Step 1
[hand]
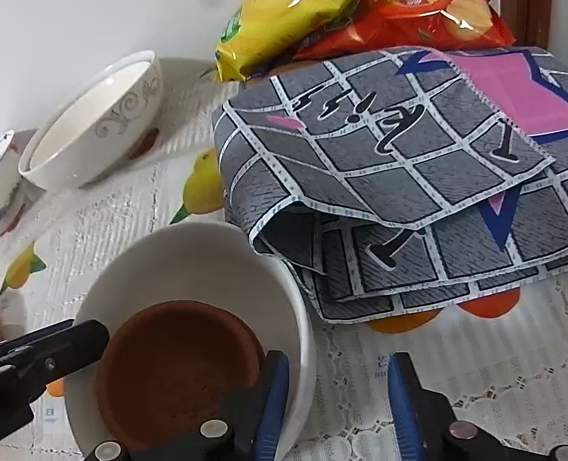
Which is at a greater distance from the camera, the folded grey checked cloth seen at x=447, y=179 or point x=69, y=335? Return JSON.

{"answer": "folded grey checked cloth seen at x=447, y=179"}

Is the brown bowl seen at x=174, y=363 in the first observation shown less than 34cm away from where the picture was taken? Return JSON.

{"answer": true}

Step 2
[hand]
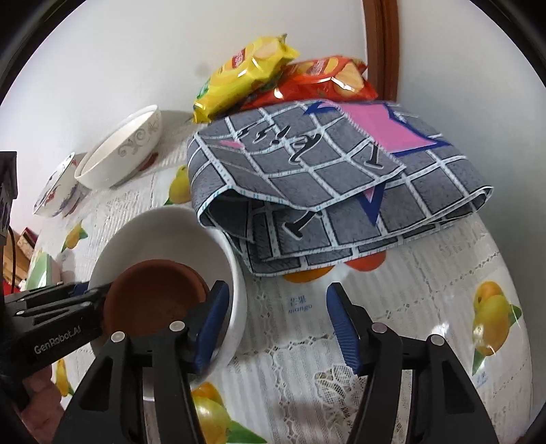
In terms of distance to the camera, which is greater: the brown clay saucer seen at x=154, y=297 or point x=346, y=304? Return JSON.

{"answer": "brown clay saucer seen at x=154, y=297"}

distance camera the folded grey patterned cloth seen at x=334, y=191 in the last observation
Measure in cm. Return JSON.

{"answer_cm": 14.3}

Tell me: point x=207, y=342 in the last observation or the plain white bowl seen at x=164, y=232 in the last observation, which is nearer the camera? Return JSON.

{"answer": "point x=207, y=342 in the last observation"}

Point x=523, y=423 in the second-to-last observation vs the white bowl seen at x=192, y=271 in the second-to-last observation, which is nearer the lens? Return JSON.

{"answer": "point x=523, y=423 in the second-to-last observation"}

